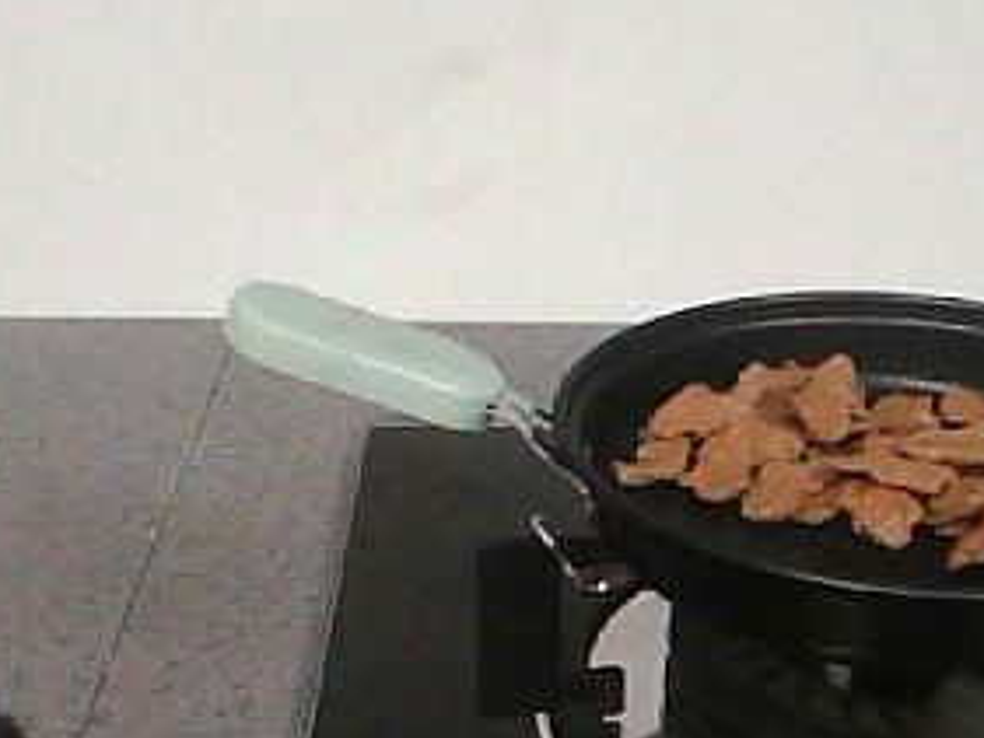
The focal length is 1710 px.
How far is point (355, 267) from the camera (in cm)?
68.4
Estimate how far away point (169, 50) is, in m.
0.639
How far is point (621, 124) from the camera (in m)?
0.654
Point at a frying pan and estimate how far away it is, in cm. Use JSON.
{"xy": [821, 592], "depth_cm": 34.1}
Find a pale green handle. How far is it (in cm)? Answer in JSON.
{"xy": [309, 337], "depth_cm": 37.7}
